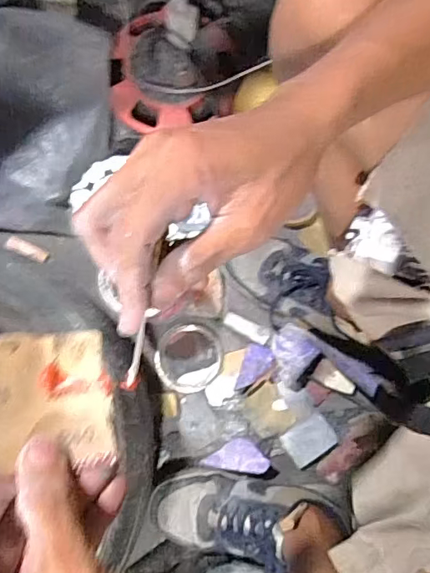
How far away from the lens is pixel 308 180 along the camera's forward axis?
263mm

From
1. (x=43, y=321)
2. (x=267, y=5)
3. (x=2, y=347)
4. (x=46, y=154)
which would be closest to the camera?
(x=2, y=347)

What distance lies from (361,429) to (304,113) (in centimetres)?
49.5

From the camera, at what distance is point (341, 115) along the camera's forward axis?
27.3 cm

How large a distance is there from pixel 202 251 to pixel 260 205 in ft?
0.122

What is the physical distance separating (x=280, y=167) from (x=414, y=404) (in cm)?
30.7

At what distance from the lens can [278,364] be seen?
701 millimetres

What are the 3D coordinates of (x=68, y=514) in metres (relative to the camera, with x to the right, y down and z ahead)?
(-0.057, 0.089, 0.190)

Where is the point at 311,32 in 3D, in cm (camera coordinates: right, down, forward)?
(7.0, -18.5, 36.3)

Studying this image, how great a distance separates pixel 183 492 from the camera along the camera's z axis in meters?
0.624

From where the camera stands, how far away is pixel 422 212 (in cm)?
42.2

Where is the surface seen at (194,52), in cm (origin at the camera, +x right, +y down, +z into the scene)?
(-3.0, -33.2, 70.7)

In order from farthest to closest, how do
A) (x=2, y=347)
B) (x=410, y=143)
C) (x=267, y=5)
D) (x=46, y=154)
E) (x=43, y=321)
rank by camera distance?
(x=267, y=5) → (x=46, y=154) → (x=43, y=321) → (x=410, y=143) → (x=2, y=347)

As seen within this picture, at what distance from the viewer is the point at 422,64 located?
0.297m

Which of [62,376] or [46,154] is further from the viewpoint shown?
[46,154]

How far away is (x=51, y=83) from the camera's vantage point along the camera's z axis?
695 millimetres

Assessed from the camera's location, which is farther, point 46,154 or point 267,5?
point 267,5

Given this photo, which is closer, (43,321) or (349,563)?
(349,563)

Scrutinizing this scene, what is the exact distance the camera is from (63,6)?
0.795 metres

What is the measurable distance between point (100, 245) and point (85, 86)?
0.528 meters

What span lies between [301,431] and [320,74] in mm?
515

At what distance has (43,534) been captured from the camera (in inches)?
7.15

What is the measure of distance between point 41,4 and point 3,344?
780 mm
